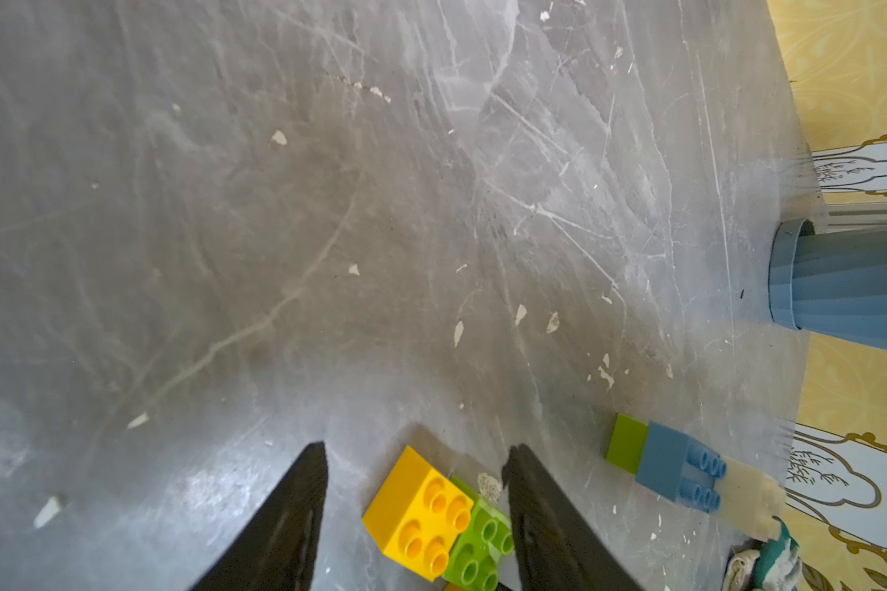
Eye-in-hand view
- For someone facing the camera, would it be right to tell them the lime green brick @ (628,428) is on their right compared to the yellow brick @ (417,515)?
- No.
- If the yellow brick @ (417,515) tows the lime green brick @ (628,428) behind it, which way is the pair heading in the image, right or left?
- Left.
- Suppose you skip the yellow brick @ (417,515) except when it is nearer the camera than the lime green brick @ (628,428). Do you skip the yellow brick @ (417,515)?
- No.
